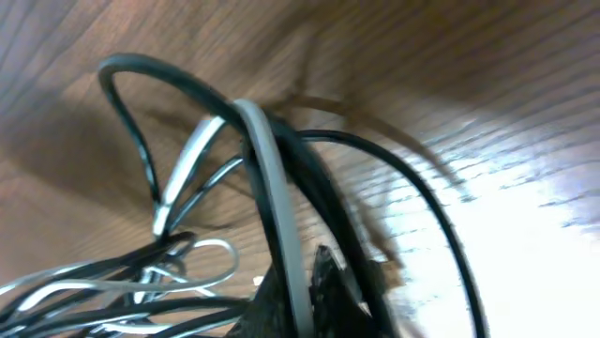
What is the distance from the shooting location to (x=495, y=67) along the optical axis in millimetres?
98

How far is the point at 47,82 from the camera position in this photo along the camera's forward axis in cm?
20.5

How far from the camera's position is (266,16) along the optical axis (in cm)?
12.4

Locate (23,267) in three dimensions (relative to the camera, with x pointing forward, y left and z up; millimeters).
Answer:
(359, 326, -118)

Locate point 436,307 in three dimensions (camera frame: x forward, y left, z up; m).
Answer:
(0.140, -0.065, -0.065)

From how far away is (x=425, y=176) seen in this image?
0.12 metres

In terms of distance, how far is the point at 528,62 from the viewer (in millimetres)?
94

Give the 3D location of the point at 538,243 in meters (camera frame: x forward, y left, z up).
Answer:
(0.112, -0.089, -0.028)

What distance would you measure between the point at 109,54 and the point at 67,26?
34 millimetres

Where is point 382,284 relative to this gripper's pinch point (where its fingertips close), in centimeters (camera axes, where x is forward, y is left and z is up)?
(5.3, -4.2, -2.2)

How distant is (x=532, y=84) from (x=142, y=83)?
0.579ft

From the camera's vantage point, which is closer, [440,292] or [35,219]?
[440,292]

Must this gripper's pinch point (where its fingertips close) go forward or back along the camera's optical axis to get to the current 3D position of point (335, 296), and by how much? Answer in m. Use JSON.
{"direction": "back", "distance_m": 0.029}

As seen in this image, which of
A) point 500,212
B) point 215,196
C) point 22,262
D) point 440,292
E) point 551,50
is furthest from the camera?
point 22,262

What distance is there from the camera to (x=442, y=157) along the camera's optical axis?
0.12m

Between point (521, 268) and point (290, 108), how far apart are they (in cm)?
11.3

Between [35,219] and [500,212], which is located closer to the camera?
[500,212]

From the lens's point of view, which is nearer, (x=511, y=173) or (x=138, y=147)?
(x=511, y=173)

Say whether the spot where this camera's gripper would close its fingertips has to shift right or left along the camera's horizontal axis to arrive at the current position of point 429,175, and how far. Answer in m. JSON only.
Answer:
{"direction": "right", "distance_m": 0.052}

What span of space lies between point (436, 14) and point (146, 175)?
0.18 meters

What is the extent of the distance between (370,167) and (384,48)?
4.7cm

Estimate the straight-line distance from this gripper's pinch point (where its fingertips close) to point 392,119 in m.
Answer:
0.07

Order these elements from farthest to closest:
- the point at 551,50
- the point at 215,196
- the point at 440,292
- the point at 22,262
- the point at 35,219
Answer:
the point at 22,262, the point at 35,219, the point at 215,196, the point at 440,292, the point at 551,50

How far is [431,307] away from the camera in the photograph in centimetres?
14.1

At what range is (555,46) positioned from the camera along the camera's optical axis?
90mm

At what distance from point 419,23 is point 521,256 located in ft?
0.31

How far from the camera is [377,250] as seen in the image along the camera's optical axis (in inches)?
5.60
